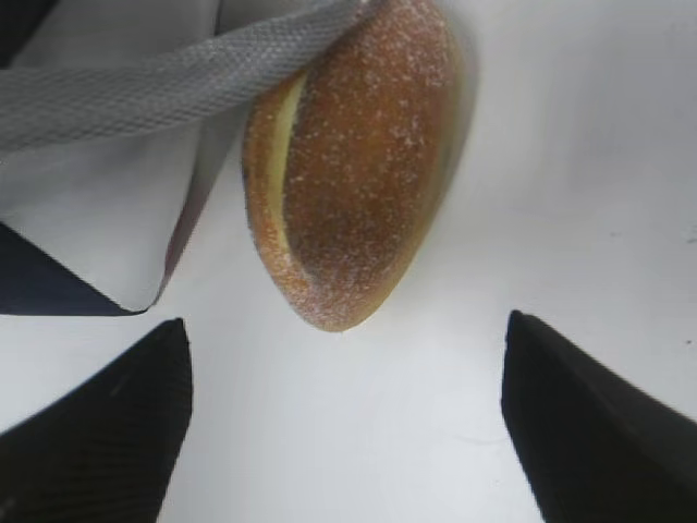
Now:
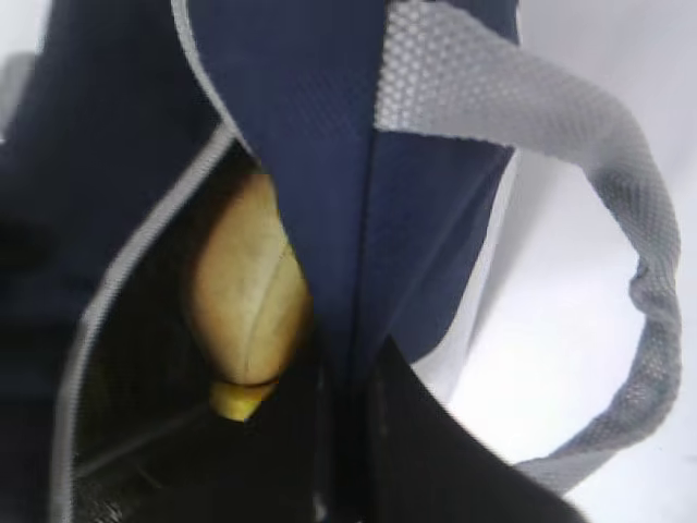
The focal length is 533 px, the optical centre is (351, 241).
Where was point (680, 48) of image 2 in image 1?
out of view
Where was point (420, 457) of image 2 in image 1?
on the gripper
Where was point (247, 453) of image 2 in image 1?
on the gripper
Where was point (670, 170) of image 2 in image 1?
out of view
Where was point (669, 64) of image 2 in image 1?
out of view
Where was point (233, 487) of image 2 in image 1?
on the gripper
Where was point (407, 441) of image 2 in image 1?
on the gripper
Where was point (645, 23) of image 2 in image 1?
out of view
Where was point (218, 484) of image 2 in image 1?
on the gripper
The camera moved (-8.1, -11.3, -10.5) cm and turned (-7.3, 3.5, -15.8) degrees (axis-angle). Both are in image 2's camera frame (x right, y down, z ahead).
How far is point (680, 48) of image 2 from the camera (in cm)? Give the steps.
Same point in image 1: out of view, so can't triangulate
Depth ≈ 27.8 cm
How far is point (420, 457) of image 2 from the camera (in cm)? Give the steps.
Same point in image 1: it moves with the camera, so can't triangulate
Depth ≈ 6.8 cm
